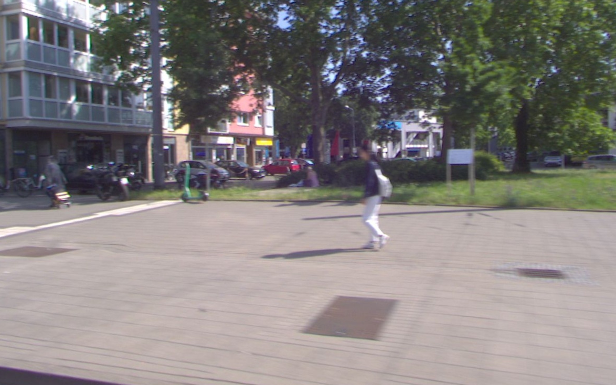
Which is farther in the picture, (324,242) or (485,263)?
(324,242)

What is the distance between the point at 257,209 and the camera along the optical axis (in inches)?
529

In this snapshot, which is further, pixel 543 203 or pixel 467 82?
pixel 467 82

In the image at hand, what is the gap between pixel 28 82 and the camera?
2519cm

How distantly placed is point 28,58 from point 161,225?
737 inches

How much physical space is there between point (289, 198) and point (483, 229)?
6.45 metres

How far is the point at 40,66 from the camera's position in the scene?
2572 centimetres

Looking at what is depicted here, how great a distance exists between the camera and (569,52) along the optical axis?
28.9 meters

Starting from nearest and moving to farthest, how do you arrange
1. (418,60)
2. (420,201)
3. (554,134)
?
(420,201), (418,60), (554,134)

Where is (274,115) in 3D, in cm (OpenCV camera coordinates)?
(-405, -901, 6169)

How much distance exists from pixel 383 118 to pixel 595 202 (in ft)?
68.9

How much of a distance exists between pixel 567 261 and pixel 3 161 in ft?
87.0

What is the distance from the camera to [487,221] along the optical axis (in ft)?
35.3

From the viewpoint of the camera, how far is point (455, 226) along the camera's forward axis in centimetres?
1018

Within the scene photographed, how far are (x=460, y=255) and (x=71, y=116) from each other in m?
25.6

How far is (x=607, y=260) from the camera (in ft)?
23.8

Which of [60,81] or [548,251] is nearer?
[548,251]

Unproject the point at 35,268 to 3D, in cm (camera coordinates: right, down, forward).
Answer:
(-374, 100, 715)

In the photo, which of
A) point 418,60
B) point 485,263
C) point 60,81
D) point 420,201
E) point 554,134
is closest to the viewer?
point 485,263

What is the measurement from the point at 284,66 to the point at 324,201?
1034cm

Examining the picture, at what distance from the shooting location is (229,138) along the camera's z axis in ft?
148

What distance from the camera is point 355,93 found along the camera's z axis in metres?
35.2

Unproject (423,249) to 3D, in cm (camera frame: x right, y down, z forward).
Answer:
(184, 87, 823)
